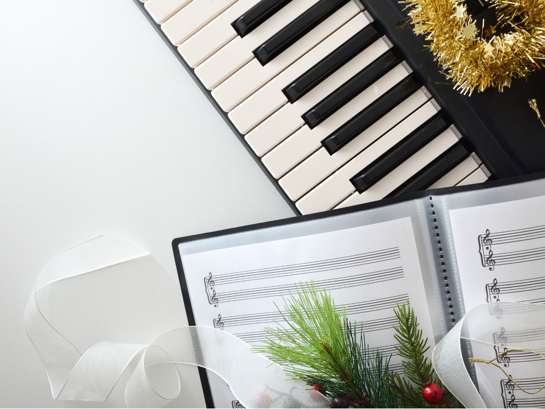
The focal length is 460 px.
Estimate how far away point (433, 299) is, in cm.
35.5
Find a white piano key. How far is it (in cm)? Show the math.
Location: (346, 152)
Opposite edges: (285, 191), (425, 96)
Span in pixels = √((425 − 285)² + (191 − 96)²) = 169 px
Physical span ≈ 13.3 cm
Distance from the camera = focal length × physical span / span in pixels = 460 × 13.3 / 169 = 36.2 cm
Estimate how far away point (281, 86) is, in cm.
35.6
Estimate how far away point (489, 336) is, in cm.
33.5
